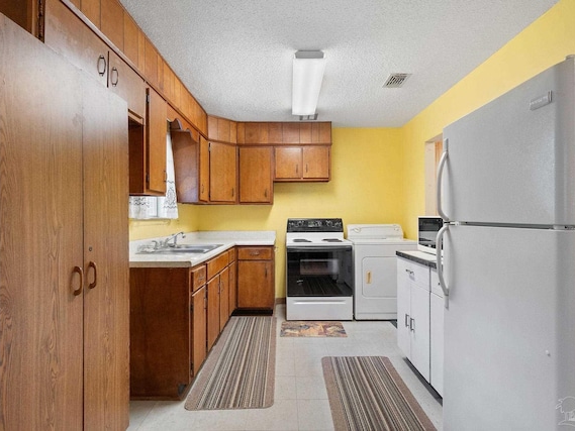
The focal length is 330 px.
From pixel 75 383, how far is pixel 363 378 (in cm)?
190

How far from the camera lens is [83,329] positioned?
1.15 metres

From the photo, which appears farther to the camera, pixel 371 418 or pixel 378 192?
pixel 378 192

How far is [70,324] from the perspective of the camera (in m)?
1.07

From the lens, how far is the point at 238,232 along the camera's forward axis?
4394 mm

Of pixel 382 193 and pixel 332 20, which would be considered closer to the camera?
pixel 332 20

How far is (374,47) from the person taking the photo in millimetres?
2274

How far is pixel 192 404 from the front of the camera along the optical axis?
6.80 feet

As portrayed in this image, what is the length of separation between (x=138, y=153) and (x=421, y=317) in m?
2.19

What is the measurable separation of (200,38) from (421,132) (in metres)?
2.63

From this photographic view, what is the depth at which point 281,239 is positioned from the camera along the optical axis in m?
4.42

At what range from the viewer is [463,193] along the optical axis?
4.44ft

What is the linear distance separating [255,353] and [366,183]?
2.67m

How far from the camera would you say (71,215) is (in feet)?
3.53

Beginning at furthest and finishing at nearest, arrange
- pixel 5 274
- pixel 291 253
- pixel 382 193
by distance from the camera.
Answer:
pixel 382 193 > pixel 291 253 > pixel 5 274

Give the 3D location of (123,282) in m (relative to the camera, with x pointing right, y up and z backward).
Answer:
(-0.74, -0.30, -1.47)

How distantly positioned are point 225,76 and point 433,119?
2.15 meters

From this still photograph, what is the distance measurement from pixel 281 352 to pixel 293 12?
101 inches

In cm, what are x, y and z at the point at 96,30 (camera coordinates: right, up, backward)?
(-91, 88, -155)

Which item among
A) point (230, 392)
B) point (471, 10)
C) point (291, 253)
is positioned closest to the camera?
point (471, 10)

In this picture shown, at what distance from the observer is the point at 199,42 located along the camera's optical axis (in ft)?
7.28

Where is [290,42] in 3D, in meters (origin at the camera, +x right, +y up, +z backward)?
(0.02, 1.17, -2.20)
